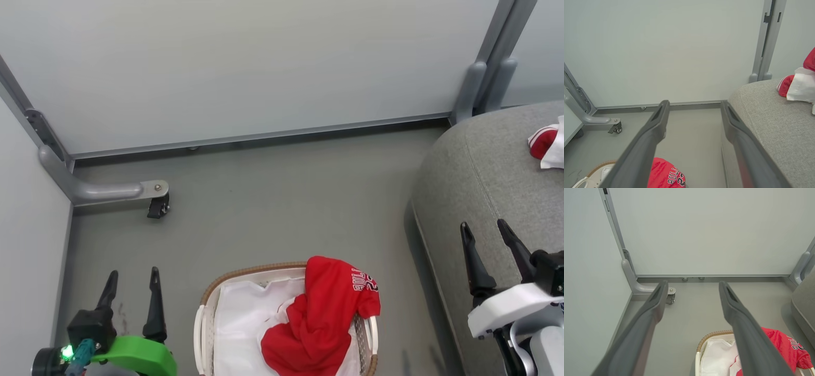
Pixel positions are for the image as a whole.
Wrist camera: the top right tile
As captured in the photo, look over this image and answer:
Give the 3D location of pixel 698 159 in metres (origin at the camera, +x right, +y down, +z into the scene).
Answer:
(0.039, 0.285, 0.553)

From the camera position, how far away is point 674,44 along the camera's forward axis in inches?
22.62

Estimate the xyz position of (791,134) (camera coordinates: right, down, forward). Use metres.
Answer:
(0.180, 0.071, 0.219)

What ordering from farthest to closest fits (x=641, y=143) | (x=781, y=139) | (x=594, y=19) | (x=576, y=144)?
(x=576, y=144) > (x=594, y=19) > (x=781, y=139) > (x=641, y=143)

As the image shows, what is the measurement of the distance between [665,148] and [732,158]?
394 mm

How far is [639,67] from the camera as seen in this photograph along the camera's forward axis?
0.645 meters

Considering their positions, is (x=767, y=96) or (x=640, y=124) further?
(x=640, y=124)

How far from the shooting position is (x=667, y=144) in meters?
0.632

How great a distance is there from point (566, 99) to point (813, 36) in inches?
45.83

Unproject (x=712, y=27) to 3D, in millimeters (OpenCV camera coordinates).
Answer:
(95, -277, 531)

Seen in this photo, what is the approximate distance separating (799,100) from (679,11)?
0.495 metres

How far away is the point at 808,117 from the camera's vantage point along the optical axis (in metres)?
0.233

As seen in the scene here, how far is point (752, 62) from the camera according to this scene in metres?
0.609

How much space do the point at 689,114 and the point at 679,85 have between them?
0.659 ft

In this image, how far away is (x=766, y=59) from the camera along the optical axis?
59.7 centimetres

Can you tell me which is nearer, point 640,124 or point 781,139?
point 781,139

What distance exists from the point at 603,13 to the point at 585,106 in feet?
1.829

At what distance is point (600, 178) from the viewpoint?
0.413m

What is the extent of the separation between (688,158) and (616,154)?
13.87 inches

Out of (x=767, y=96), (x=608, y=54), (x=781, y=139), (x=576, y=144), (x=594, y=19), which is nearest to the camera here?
(x=781, y=139)

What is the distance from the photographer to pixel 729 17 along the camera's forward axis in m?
0.507

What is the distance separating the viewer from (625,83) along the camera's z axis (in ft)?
2.302
